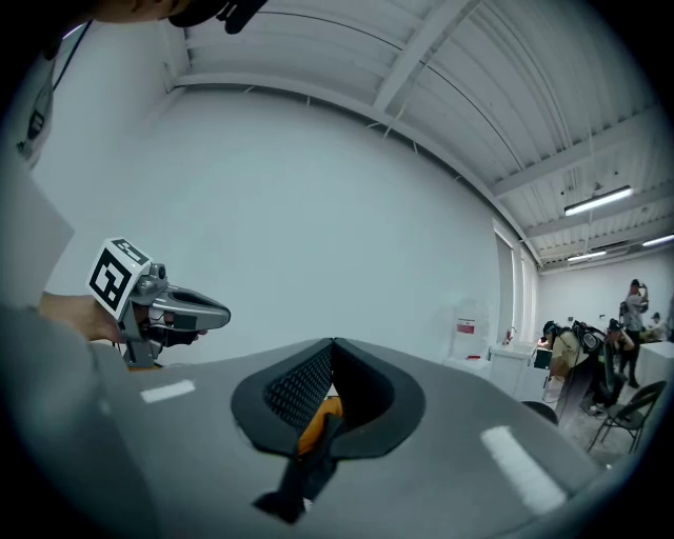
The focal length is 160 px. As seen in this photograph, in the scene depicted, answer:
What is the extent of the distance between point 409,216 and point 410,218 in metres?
0.019

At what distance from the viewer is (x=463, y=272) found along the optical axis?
50.51 inches

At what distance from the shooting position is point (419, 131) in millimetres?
1150

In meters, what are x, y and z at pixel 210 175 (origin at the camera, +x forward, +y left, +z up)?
(0.752, 0.787, 0.566)

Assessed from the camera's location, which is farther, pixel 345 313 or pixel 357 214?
pixel 357 214

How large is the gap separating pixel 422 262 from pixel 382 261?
0.370 m

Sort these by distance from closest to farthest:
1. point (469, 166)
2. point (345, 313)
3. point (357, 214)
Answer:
point (345, 313) → point (357, 214) → point (469, 166)

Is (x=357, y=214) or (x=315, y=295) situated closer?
(x=315, y=295)

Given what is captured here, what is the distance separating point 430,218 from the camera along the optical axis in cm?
123.7

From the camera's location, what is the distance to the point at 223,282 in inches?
27.69

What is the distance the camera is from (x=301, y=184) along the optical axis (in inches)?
36.40

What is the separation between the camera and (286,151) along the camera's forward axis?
934 mm

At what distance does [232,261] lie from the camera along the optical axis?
2.408ft

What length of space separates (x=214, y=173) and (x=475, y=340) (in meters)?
2.093

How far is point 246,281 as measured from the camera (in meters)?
0.740

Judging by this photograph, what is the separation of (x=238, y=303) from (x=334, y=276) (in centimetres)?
52.5

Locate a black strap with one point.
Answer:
[306, 479]

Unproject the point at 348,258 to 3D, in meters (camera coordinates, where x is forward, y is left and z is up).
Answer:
(0.935, -0.066, 0.046)
